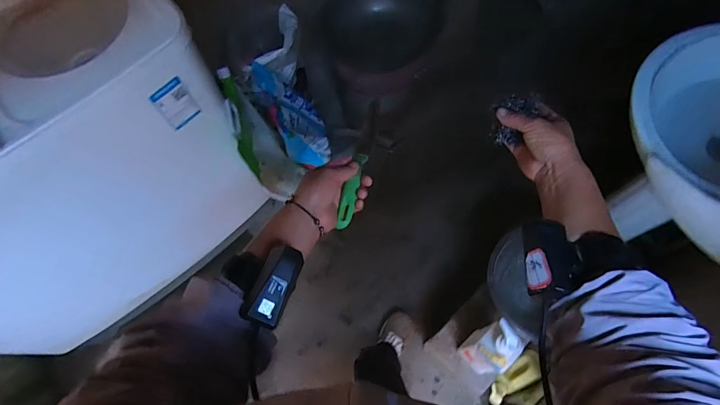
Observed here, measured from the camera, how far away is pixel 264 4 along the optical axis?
1122mm

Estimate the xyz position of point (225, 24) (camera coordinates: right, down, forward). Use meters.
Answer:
(-0.371, -0.493, 1.040)

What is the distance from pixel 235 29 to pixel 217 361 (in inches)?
39.52

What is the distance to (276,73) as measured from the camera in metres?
1.006

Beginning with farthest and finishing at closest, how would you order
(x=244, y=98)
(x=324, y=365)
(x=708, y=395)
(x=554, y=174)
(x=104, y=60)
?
(x=324, y=365) > (x=244, y=98) > (x=104, y=60) > (x=554, y=174) > (x=708, y=395)

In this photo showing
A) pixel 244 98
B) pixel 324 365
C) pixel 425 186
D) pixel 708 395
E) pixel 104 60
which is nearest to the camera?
pixel 708 395

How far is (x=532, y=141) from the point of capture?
1.373ft

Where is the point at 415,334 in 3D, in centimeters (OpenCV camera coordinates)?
(17.5, 41.6, 118.7)

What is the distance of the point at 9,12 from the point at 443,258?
1.195 meters

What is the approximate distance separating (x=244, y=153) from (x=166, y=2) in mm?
311

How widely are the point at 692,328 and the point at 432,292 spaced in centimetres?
98.8

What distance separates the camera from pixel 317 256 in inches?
52.31

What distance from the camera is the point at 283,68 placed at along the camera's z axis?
1031mm

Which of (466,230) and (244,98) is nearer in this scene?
(244,98)

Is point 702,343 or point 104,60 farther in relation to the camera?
point 104,60

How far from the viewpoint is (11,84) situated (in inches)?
23.04

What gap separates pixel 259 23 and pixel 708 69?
41.78 inches

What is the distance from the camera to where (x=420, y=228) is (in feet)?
4.345

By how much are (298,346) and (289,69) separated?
0.871 metres

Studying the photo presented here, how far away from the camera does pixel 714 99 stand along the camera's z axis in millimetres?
714

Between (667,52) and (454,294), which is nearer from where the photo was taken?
(667,52)

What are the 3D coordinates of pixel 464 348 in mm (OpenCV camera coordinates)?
(259, 360, 926)

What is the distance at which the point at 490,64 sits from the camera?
4.612ft
